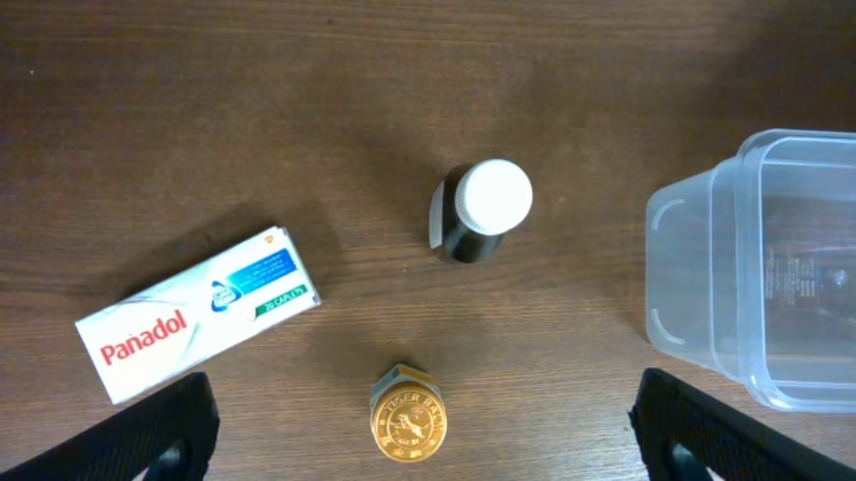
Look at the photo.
Suppose the planner mirrors the frame horizontally. Which side, right or left, holds the container at (751, 241)? left
If you read the image row by row starting at the bottom edge, which of the gold-lidded jar or the white cap at (495, 187) comes up first? the gold-lidded jar
